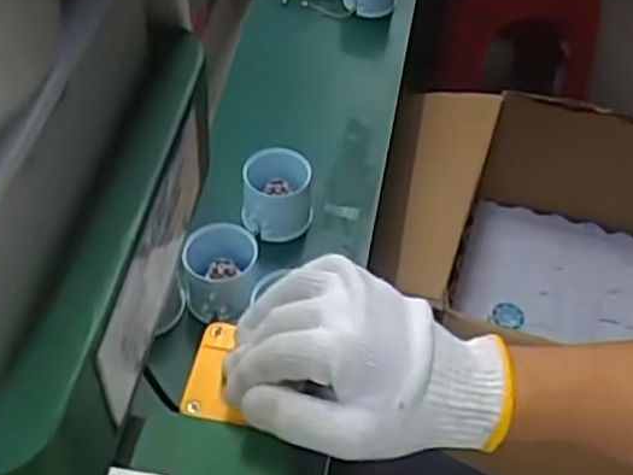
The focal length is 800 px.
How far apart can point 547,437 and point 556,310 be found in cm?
85.3

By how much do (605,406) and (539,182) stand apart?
0.97m

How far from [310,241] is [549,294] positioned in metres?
0.75

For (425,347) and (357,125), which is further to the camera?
(357,125)

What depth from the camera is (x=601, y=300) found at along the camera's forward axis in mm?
1295

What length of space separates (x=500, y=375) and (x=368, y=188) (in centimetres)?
26.5

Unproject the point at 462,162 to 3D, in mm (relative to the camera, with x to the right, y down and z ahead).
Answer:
(265, -137, 1434)

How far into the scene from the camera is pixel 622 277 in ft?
4.38

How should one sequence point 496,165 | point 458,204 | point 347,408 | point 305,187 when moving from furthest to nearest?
point 458,204, point 496,165, point 305,187, point 347,408

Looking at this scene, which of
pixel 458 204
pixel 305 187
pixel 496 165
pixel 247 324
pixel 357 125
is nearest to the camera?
pixel 247 324

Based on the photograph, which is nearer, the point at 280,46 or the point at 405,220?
the point at 280,46

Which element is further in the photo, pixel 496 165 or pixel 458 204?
pixel 458 204

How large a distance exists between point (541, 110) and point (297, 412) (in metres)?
0.96

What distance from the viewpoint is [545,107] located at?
49.20 inches

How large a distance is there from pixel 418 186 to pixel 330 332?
1076mm

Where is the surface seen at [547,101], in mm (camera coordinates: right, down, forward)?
(370, -217, 1250)

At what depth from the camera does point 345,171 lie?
68.4cm

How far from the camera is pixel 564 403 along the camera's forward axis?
1.493 feet

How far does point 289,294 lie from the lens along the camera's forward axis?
0.47 meters

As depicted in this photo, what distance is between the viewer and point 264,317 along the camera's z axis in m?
0.47

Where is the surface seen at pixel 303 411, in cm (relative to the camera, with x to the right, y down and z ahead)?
(-0.7, 9.1, 42.7)

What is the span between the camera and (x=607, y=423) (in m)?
0.46

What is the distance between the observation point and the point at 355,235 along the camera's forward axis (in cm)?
64.5
